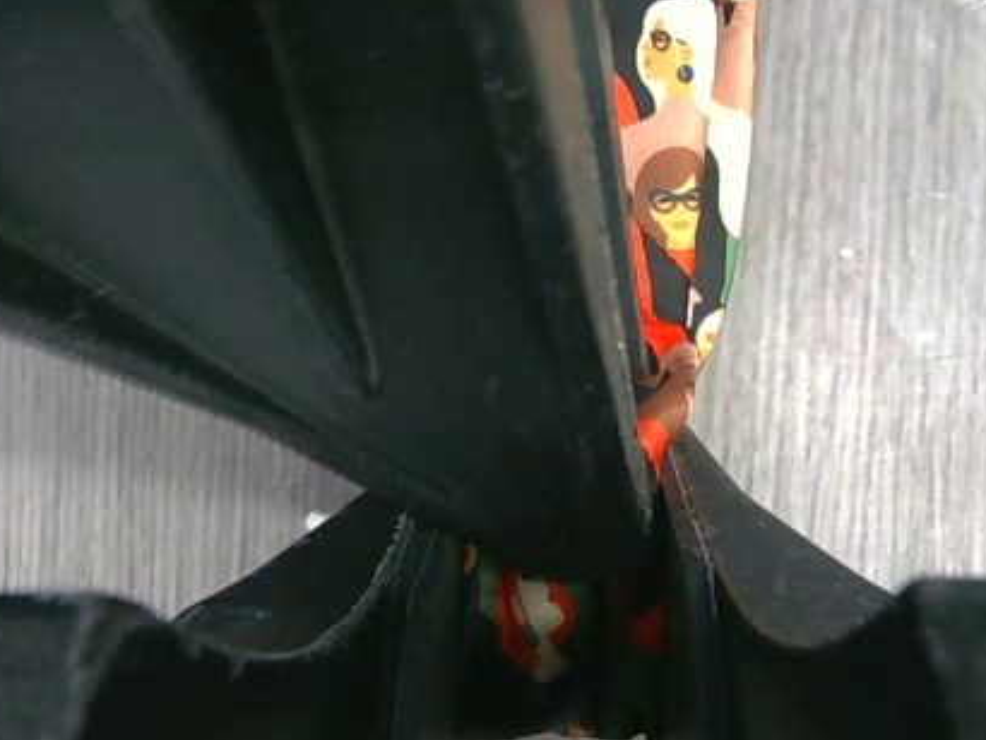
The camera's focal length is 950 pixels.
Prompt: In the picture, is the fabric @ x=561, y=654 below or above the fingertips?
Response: Below

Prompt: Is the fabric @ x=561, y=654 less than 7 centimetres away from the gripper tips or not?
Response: Yes

